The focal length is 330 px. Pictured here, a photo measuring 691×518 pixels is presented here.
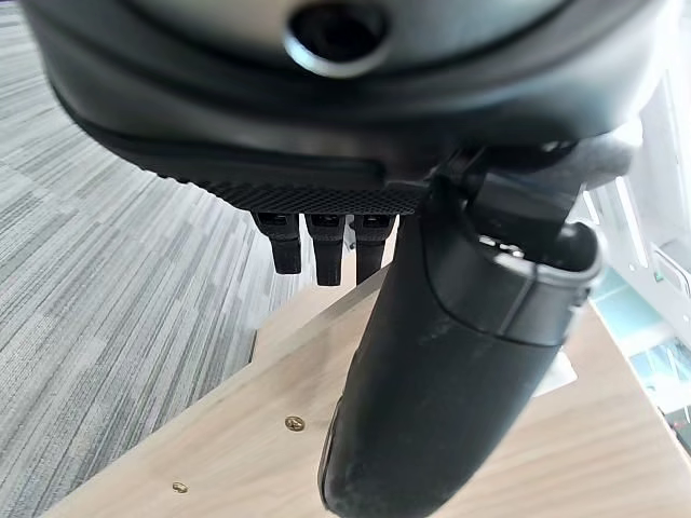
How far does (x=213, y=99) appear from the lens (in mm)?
50

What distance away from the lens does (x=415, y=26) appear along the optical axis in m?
0.041

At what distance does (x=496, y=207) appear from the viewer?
53 mm

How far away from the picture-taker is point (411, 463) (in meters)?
0.060

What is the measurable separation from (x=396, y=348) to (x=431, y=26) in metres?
0.049

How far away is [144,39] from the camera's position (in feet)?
0.138

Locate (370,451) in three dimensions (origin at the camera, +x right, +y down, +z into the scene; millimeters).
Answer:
(2, 34, 63)

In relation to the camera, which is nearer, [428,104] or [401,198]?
[428,104]

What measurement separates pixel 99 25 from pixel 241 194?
0.041m

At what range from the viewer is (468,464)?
0.199 feet

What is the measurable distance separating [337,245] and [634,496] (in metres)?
0.149

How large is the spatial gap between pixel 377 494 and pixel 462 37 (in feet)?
0.260

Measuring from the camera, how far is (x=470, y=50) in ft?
0.141

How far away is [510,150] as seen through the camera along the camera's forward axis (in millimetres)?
53

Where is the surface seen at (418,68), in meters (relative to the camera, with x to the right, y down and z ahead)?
(0.008, -0.028, 0.045)

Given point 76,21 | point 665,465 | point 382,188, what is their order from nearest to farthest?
point 76,21 → point 382,188 → point 665,465

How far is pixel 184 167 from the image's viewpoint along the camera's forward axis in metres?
0.061

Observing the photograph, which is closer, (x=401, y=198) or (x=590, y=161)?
(x=590, y=161)

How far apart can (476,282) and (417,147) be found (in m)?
0.024

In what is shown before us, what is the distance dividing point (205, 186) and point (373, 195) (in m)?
0.035

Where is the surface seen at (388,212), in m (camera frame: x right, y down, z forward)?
(0.007, -0.016, 0.090)

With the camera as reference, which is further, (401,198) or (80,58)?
(401,198)

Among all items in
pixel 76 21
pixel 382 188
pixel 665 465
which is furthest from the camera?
pixel 665 465
